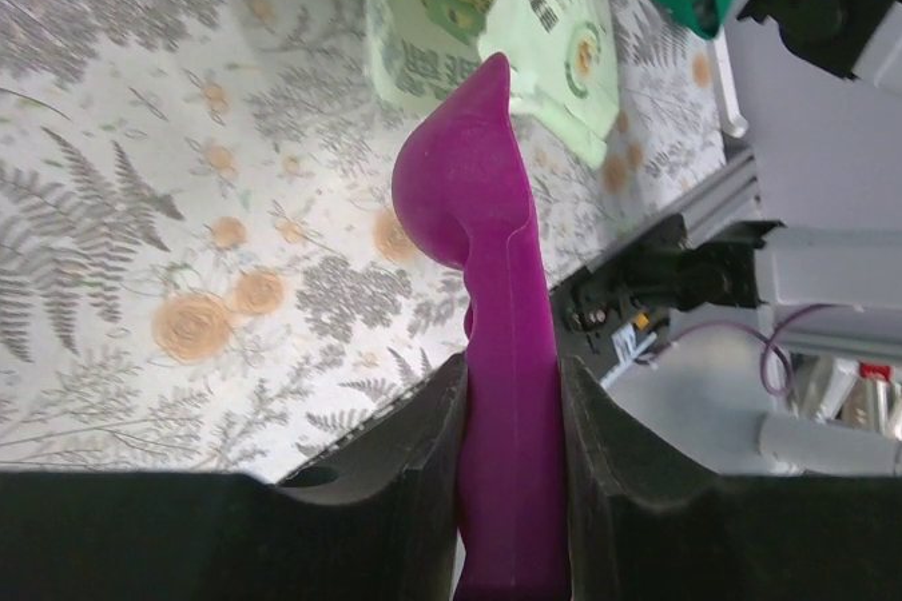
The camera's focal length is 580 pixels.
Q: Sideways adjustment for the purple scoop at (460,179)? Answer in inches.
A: 0.7 inches left.
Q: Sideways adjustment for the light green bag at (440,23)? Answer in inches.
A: 1.7 inches left.
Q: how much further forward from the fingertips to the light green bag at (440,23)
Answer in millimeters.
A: 230 millimeters.
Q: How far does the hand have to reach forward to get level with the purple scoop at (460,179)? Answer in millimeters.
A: 59 millimeters.
